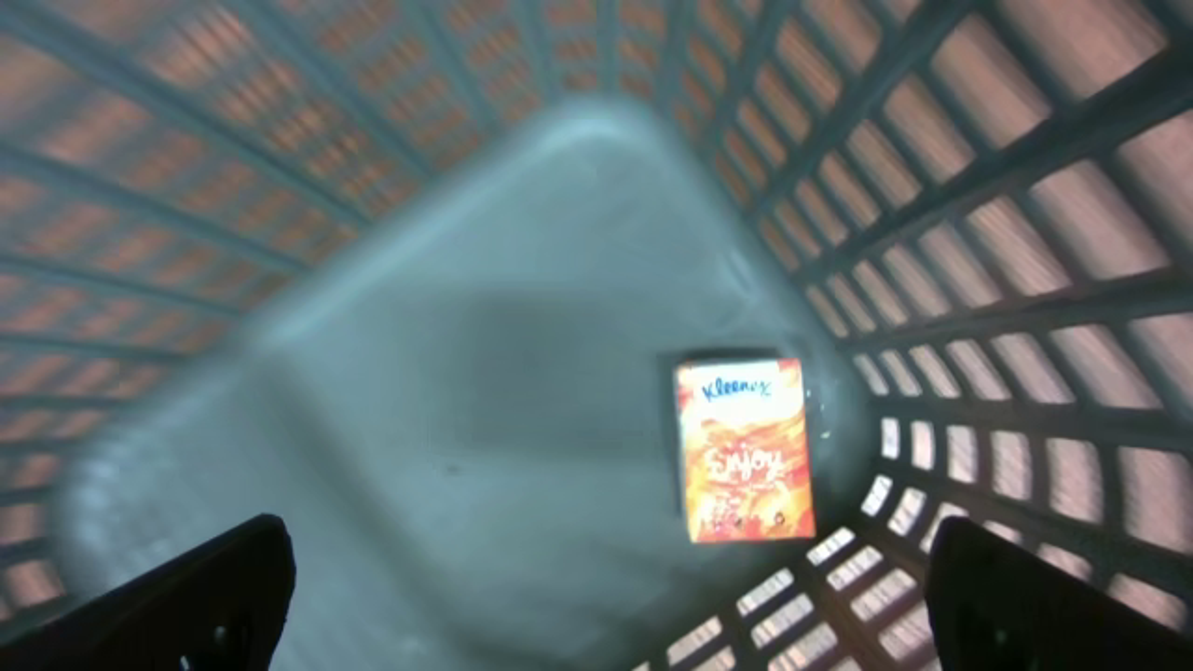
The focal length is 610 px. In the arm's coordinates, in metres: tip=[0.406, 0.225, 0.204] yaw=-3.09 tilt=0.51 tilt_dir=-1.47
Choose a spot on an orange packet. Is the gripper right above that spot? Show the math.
Orange packet: pixel (742, 420)
Spot straight below the gripper: (607, 433)
Offset right in the picture: about 0.057 m
Offset up in the picture: about 0.009 m
Picture right, in the arm's axes = (cos(yaw), sin(yaw)) = (cos(-3.09), sin(-3.09)) = (-0.999, -0.052)
Picture up, in the arm's axes = (-sin(yaw), cos(yaw)) = (0.052, -0.999)
Move = offset right * picture right + offset up * picture up = 0.057 * (-0.999, -0.052) + 0.009 * (0.052, -0.999) = (-0.056, -0.012) m
New position = tip + move = (0.406, 0.225) + (-0.056, -0.012) = (0.350, 0.213) m
Length of the move = sqrt((-0.056)^2 + (-0.012)^2) = 0.057 m
Lined up (within 0.02 m)? 0.057 >= 0.02, so no
